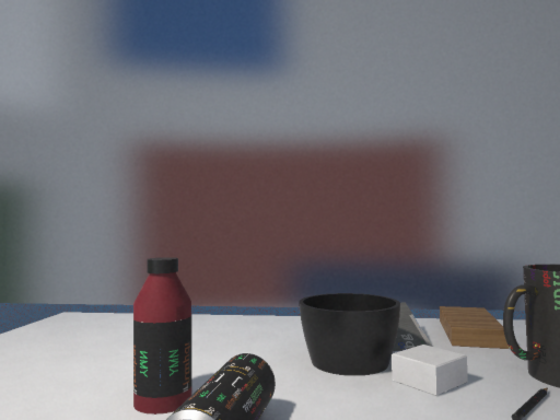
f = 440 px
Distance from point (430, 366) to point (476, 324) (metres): 0.224
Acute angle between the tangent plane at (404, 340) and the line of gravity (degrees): 61
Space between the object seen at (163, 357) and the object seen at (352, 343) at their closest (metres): 0.141
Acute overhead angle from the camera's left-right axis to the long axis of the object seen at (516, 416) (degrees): 44
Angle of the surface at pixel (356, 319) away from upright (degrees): 4
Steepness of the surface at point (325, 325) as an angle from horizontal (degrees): 83
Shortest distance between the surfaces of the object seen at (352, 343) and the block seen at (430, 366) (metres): 0.017
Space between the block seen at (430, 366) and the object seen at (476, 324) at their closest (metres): 0.116
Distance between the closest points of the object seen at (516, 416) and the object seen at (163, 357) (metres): 0.293
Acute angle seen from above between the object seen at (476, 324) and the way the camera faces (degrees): 14
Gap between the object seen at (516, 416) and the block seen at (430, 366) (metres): 0.064
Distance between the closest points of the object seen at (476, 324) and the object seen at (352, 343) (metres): 0.109
